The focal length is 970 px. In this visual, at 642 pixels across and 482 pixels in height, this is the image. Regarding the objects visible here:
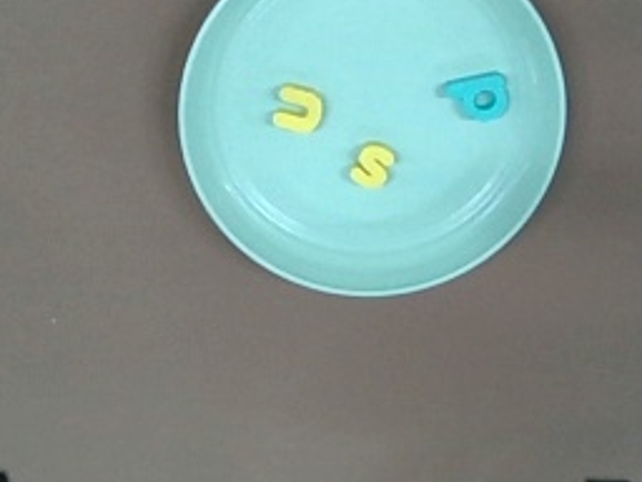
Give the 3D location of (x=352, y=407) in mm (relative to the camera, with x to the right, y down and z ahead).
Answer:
(19, 98, 588)

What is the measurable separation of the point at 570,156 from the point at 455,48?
0.297ft

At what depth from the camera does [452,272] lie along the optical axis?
0.526 meters

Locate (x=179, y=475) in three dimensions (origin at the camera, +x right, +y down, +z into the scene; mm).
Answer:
(-85, 140, 607)

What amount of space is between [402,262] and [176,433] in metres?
0.176

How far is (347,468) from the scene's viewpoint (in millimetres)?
605

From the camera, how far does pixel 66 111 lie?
0.515 metres

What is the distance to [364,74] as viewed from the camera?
49.9 centimetres

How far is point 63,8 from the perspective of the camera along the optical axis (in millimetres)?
492

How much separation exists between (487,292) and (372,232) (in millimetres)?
79

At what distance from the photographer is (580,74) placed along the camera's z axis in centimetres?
50.3

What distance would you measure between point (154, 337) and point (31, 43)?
179 millimetres

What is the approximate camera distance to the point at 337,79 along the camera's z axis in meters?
0.501

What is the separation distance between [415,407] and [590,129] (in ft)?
0.642

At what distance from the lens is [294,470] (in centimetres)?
60.6

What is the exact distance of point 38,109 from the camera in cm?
51.4

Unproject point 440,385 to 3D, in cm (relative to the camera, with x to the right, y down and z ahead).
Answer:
(7.1, 8.4, 58.1)
